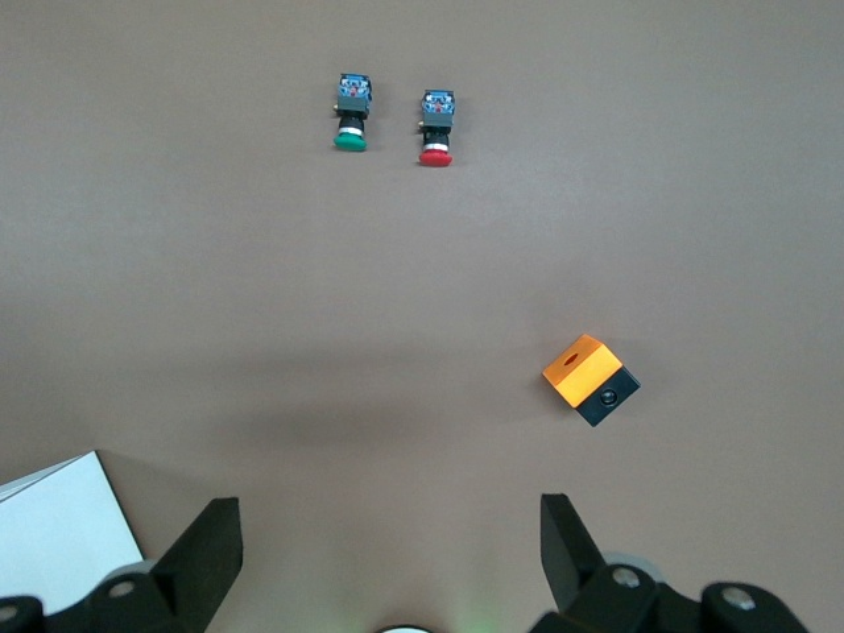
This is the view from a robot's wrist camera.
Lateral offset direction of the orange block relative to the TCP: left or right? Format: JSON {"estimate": "right"}
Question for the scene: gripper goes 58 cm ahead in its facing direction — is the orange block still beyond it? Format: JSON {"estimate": false}
